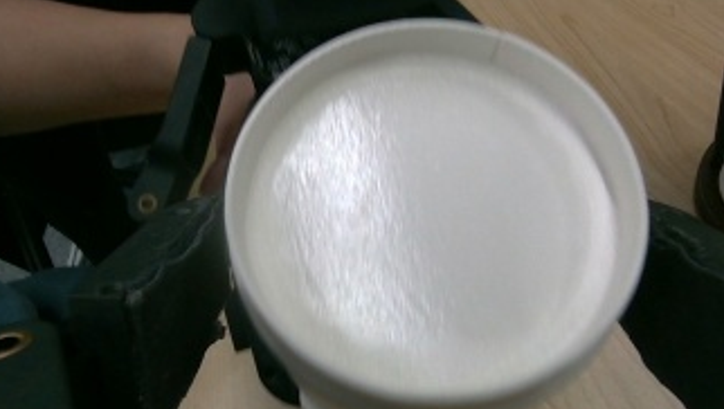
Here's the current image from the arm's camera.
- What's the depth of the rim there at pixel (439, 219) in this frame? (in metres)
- From the viewpoint of this photo, the rim there at pixel (439, 219) is 0.084 m away.
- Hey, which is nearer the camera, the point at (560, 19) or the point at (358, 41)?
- Comparing the point at (560, 19) with the point at (358, 41), the nearer to the camera is the point at (358, 41).
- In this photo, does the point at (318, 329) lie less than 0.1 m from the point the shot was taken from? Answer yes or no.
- Yes.
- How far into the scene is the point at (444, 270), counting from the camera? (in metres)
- The point at (444, 270) appears at a camera distance of 0.080 m.
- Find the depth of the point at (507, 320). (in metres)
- From the look of it, the point at (507, 320) is 0.076 m from the camera.
